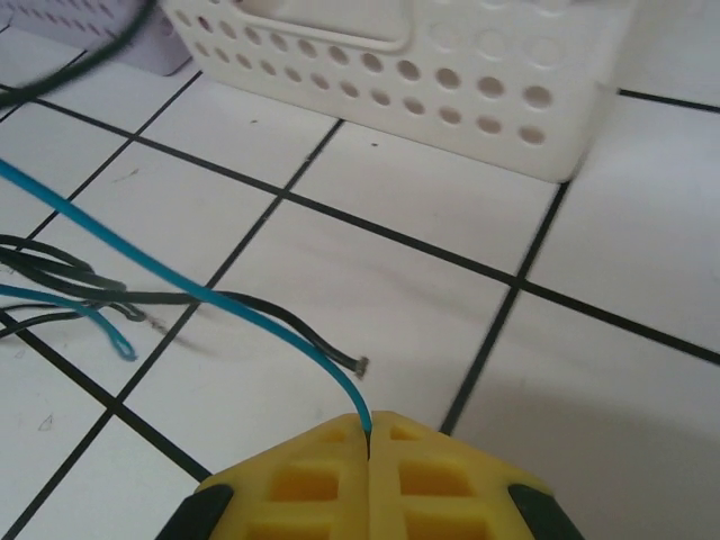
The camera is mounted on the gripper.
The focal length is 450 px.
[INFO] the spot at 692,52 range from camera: 7.1 in.
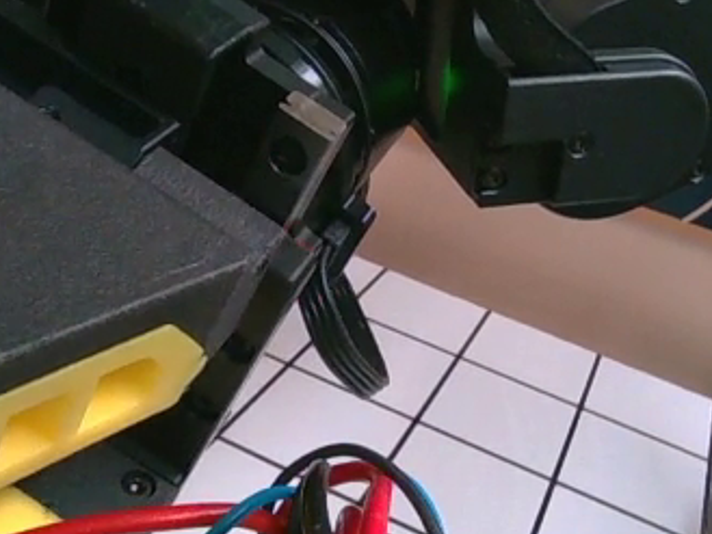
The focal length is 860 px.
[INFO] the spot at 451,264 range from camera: 32.3 in.
